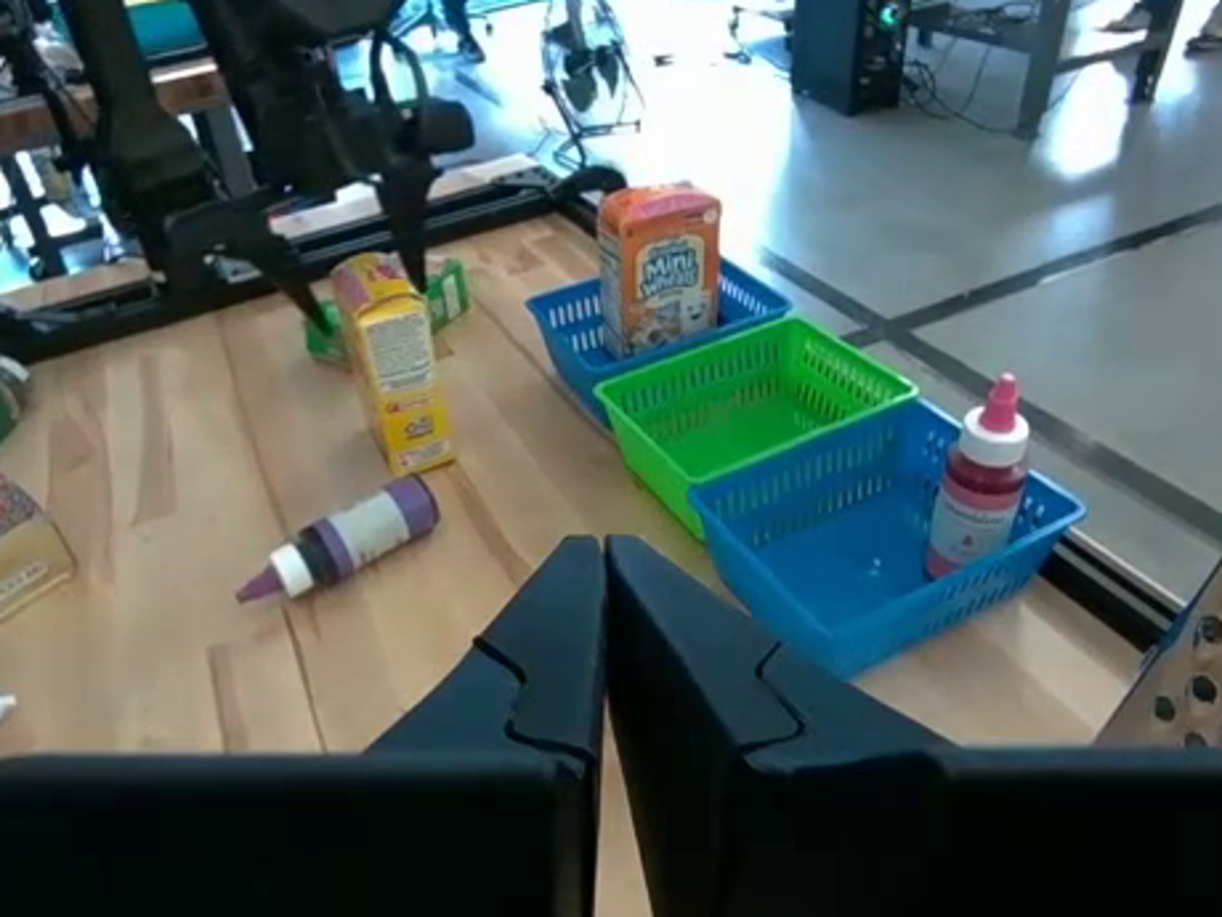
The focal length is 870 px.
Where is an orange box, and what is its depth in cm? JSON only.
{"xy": [660, 221], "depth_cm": 55.4}
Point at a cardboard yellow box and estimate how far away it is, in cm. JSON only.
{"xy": [383, 306], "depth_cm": 49.4}
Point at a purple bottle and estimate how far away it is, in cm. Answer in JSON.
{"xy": [389, 519], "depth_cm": 48.8}
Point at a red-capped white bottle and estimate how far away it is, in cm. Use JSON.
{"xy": [978, 501], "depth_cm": 39.5}
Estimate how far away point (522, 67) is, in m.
3.90
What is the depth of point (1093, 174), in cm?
274.5
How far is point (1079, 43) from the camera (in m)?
3.12
